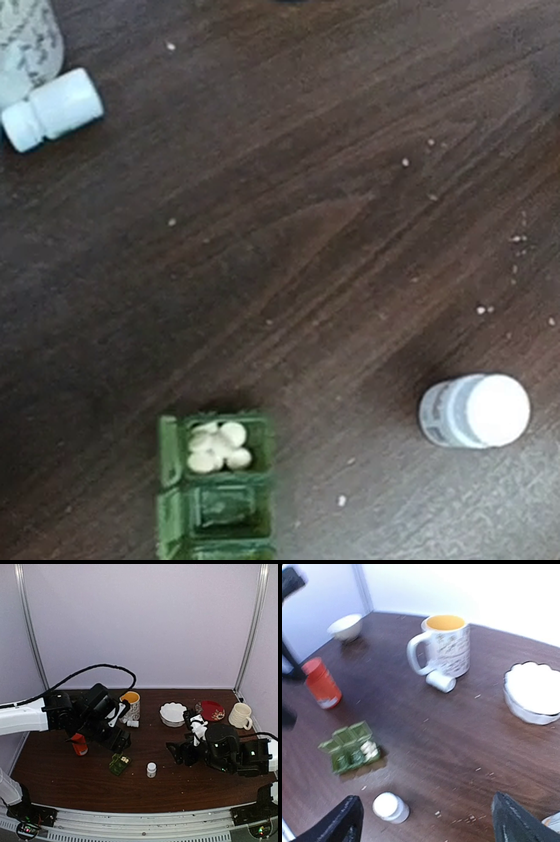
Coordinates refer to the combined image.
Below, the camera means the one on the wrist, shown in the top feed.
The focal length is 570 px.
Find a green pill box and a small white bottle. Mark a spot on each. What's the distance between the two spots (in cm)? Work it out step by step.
Green pill box: pixel (214, 508), depth ≈ 25.8 cm
Small white bottle: pixel (476, 410), depth ≈ 21.8 cm
Offset in the image plane ≈ 12.1 cm
Depth offset = 25.8 - 21.8 = 4.0 cm
Total distance = sqrt(offset in the image plane^2 + depth offset^2) = sqrt(12.1^2 + 4.0^2) = 12.7 cm
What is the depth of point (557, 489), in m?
0.273
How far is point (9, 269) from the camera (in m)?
0.273
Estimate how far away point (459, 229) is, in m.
0.294
